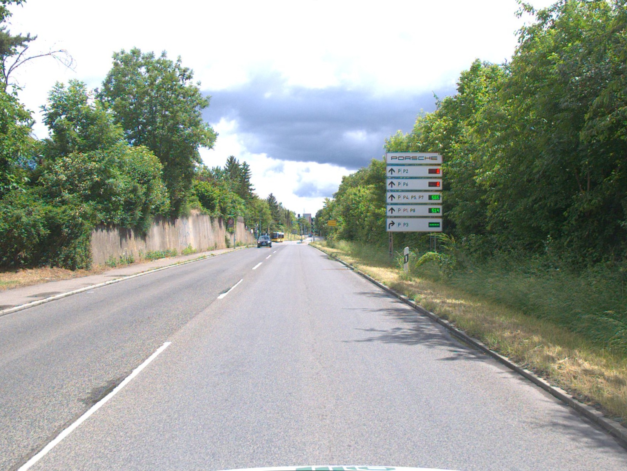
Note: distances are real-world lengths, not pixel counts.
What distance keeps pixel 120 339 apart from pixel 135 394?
144 inches

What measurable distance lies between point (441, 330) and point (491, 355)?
2.17 meters

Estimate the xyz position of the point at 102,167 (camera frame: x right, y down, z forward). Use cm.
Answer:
(-829, -256, 2477)

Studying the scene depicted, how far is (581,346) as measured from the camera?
27.8 feet

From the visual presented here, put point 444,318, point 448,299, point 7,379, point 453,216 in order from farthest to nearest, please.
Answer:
point 453,216 → point 448,299 → point 444,318 → point 7,379

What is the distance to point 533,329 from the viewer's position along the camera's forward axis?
9.91 metres

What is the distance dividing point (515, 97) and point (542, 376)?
1125cm

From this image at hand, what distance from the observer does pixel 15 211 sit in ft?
70.6

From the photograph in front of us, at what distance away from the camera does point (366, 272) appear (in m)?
24.1

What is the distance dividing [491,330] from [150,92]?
3367 centimetres

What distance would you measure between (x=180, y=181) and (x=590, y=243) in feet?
97.1

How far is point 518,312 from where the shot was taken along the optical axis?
11870mm

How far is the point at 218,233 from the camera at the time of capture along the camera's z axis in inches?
2663

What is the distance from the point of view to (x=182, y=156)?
4053cm

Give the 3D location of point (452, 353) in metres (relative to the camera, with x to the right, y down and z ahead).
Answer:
(1.84, 1.49, 8.37)

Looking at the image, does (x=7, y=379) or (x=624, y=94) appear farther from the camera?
(x=624, y=94)

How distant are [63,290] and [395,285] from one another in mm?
9522

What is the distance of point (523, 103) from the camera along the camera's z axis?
16.4 meters

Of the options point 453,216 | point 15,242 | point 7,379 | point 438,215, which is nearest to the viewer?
point 7,379

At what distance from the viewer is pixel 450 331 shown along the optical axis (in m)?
10.3

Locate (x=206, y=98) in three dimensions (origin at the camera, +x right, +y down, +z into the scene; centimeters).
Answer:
(-723, -880, 4260)

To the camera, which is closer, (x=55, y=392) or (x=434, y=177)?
(x=55, y=392)

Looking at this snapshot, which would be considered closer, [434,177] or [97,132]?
[97,132]
